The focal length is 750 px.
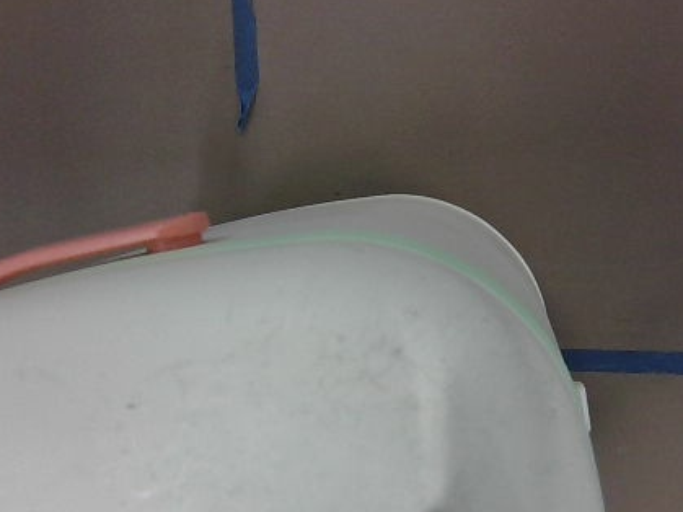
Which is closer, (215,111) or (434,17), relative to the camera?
(434,17)

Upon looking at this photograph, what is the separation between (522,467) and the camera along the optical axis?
0.477 ft

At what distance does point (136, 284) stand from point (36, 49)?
0.717 feet

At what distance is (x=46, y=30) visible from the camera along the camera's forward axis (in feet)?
1.118

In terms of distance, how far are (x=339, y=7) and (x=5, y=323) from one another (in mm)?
197

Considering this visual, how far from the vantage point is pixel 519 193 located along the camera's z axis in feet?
1.014

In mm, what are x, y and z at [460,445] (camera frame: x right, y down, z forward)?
(23, 37, 144)

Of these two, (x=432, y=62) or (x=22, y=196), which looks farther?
(x=22, y=196)

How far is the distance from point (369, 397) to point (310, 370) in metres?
0.013

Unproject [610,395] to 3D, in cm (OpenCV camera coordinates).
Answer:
(11.6, 6.0, 31.6)

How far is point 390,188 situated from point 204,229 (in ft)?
0.455

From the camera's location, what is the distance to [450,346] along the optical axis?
14.5 centimetres

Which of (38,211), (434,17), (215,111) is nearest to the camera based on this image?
(434,17)

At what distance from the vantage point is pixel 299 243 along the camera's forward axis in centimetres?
16.6

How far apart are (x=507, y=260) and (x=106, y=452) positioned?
161mm

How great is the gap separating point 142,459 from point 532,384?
81 millimetres

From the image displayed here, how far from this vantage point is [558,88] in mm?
299

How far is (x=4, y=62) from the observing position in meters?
0.348

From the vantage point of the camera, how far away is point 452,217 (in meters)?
0.272

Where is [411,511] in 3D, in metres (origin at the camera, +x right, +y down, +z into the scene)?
(0.014, 0.051, 0.146)

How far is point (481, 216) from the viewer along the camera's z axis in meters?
0.314

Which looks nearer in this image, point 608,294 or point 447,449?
point 447,449

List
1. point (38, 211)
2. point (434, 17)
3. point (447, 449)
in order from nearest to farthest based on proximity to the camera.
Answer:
point (447, 449) → point (434, 17) → point (38, 211)
